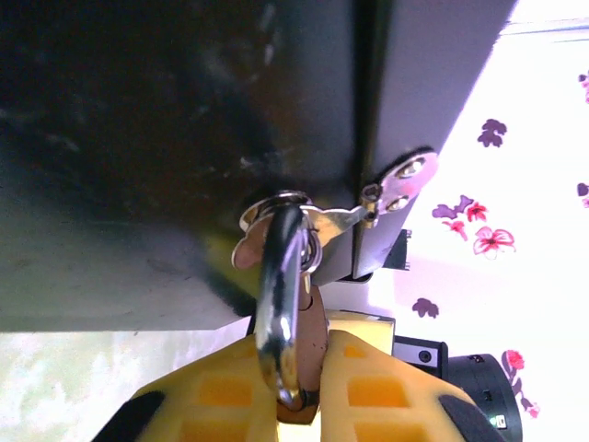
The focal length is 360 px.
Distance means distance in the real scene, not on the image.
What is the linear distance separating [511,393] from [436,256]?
423 mm

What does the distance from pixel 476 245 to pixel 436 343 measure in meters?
0.493

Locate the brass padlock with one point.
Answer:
[281,305]

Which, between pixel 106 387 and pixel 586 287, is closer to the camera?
pixel 106 387

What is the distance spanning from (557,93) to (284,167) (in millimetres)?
784

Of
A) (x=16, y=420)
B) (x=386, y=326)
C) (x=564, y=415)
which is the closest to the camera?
(x=386, y=326)

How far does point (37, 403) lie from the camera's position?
154mm

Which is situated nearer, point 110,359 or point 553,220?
point 110,359

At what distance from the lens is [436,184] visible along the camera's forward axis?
0.645 metres

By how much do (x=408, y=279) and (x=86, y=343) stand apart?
528mm

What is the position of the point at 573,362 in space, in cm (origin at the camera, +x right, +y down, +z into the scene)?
(43.3, 22.0, 55.6)

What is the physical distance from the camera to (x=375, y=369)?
7.3 cm

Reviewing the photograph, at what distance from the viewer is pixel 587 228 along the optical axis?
1.953 feet

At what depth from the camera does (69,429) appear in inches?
6.77

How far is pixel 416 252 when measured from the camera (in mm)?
624

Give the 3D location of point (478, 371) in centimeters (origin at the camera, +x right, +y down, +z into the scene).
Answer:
(11.3, 9.3, 22.1)

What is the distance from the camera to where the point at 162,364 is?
258mm

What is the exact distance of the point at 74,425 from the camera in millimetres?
175
